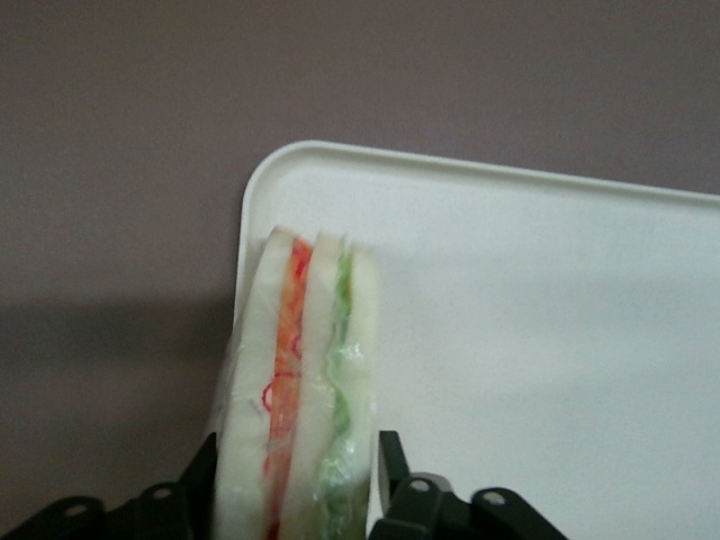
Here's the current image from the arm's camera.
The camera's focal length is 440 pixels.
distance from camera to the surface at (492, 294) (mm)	242
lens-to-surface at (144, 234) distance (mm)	211
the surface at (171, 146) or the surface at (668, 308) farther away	surface at (668, 308)
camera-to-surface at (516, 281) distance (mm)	244
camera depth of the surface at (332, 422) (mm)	132
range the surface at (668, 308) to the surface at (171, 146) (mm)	297
